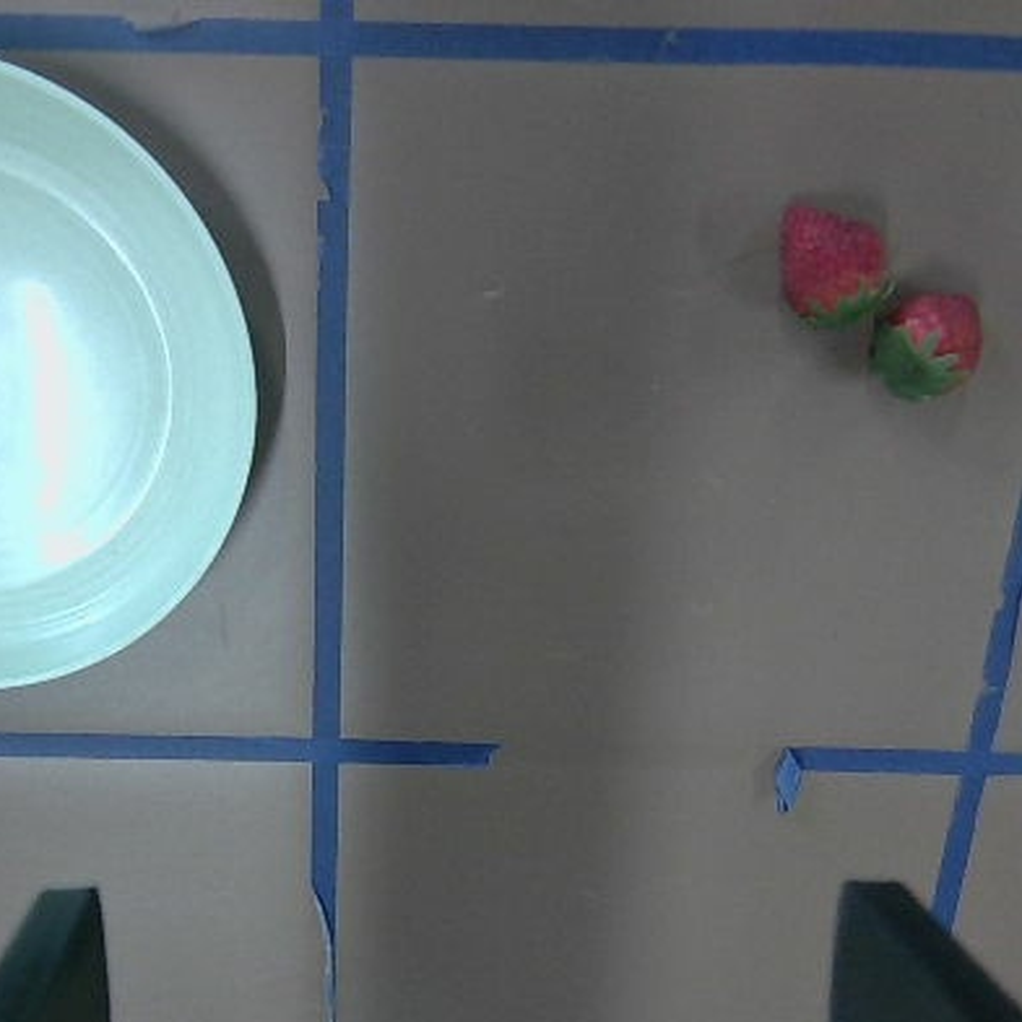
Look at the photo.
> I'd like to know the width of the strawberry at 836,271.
roughly 0.030 m
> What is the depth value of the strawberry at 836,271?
roughly 0.362 m
